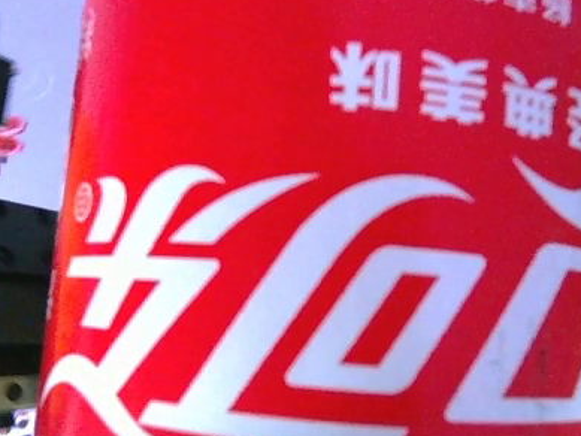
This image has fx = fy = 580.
**What's the camera's distance to the spot at pixel x=529, y=306?**
6.0 centimeters

**Quick one: depth of the spot at pixel x=507, y=167?**
6.1 centimeters

**please estimate depth for the spot at pixel x=423, y=181**
5.9 centimeters

**How far is the spot at pixel x=162, y=188 from where the picture was taken?**
6.2 centimeters

**How much distance lies between the spot at pixel x=423, y=181 and the spot at pixel x=102, y=45, point to point?**
4.2 centimeters

**The spot at pixel x=102, y=45 is how far from the camera?**
7.3 centimeters

